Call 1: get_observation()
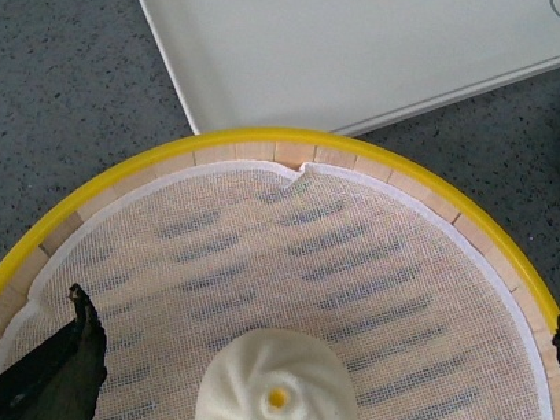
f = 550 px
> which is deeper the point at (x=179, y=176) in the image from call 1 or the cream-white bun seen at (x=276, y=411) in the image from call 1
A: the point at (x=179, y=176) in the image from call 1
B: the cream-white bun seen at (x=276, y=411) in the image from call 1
A
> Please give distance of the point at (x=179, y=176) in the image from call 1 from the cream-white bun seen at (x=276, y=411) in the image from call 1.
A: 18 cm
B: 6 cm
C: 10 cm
C
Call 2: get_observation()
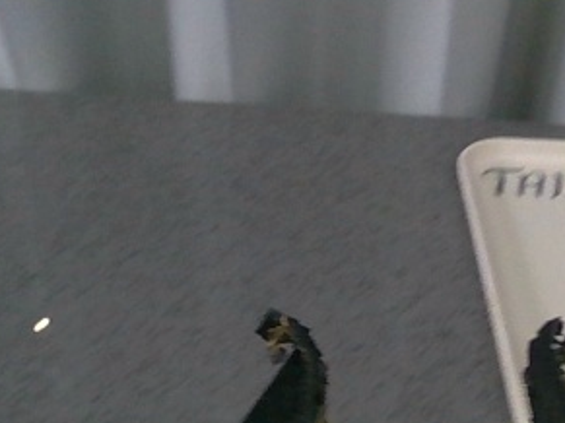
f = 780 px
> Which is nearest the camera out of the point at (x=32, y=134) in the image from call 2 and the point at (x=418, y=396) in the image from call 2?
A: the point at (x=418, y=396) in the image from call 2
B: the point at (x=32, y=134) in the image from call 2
A
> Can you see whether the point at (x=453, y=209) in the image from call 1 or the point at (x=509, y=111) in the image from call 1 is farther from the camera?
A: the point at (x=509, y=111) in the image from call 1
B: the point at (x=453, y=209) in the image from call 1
A
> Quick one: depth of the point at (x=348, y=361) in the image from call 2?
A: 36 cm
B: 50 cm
A
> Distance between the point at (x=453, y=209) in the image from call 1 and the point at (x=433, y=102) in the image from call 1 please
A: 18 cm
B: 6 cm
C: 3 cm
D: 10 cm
D
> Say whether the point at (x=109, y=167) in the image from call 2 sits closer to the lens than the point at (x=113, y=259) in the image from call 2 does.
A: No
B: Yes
A
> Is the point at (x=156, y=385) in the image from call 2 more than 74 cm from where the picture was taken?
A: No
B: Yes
A
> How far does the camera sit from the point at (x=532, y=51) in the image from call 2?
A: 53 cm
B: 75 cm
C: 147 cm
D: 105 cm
A
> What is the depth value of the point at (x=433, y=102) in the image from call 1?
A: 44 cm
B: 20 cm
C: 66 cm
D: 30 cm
D
